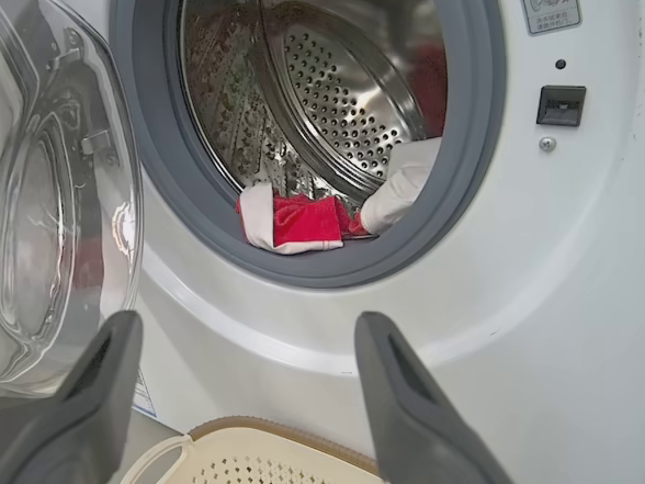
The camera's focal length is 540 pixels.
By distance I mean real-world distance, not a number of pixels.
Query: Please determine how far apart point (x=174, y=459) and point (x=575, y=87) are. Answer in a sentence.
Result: The distance is about 48 cm.
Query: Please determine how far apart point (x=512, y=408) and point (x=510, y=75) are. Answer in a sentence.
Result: The distance is about 24 cm.
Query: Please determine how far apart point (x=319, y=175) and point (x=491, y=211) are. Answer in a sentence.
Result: The distance is about 51 cm.
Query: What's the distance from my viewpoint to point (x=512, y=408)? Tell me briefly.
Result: Maybe 42 cm.
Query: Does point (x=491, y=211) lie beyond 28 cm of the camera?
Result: yes
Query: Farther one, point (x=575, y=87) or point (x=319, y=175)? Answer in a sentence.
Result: It would be point (x=319, y=175).
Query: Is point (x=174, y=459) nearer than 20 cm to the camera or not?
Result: no
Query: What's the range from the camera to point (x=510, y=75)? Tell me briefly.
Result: Roughly 35 cm.
